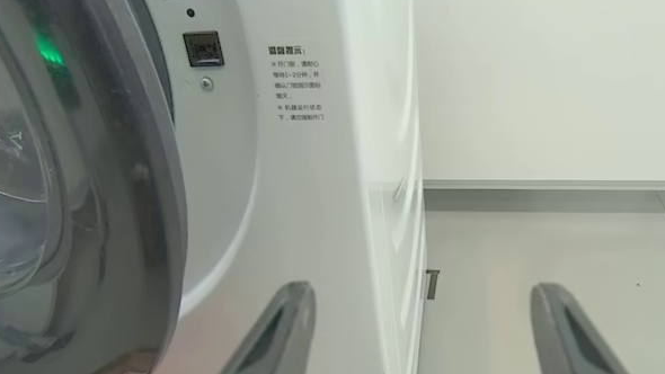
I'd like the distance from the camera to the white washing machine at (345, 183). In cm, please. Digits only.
35.3
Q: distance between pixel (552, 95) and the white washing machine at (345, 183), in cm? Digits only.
65.5
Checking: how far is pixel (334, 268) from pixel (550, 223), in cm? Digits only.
70.6
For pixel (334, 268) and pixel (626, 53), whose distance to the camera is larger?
pixel (626, 53)
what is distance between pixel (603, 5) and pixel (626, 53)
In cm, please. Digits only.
8.5
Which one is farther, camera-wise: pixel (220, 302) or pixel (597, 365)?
pixel (220, 302)
